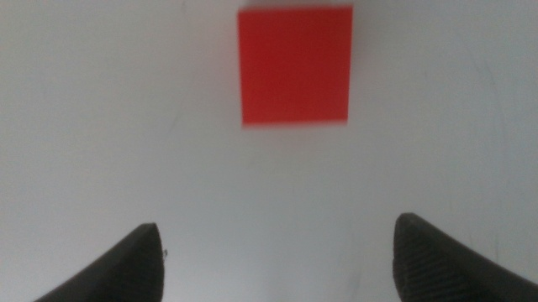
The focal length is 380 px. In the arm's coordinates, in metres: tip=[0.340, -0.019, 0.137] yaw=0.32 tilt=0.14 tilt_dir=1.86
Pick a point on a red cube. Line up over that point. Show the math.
Red cube: pixel (294, 38)
Where the gripper would land: (276, 156)
Offset right in the image ≈ 0.009 m
Offset up in the image ≈ 0.065 m
Image right, in the arm's axes = (cos(yaw), sin(yaw)) = (cos(0.32), sin(0.32)) = (0.949, 0.315)
Image up, in the arm's axes = (-sin(yaw), cos(yaw)) = (-0.315, 0.949)
Move = offset right × image right + offset up × image up = 0.009 × (0.949, 0.315) + 0.065 × (-0.315, 0.949) = (-0.012, 0.065) m
Goal = tip + move = (0.340, -0.019) + (-0.012, 0.065) = (0.328, 0.046) m
Distance to move = √((-0.012)² + 0.065²) = 0.066 m
Already lined up (within 0.02 m)? 0.066 ≥ 0.02, so no
